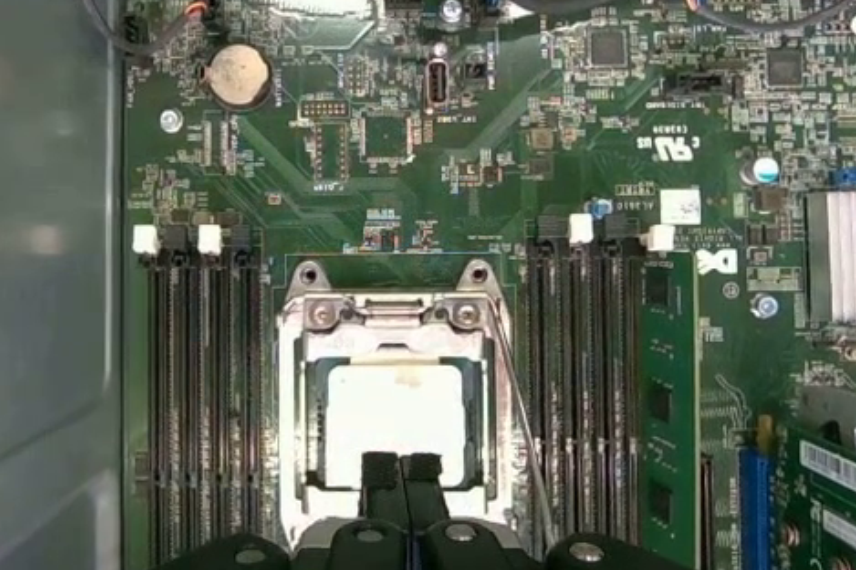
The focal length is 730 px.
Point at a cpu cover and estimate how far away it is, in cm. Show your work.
Location: (302, 404)
Endpoints: (277, 403), (511, 400)
Span in pixels = sqrt((511 - 277)^2 + (403 - 400)^2) = 234 px
Physical span: about 7.6 cm
Depth = focal length * physical span / span in pixels = 730 * 7.6 / 234 = 23.7 cm
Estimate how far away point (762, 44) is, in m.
0.238
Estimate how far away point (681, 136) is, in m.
0.238
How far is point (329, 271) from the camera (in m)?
0.239
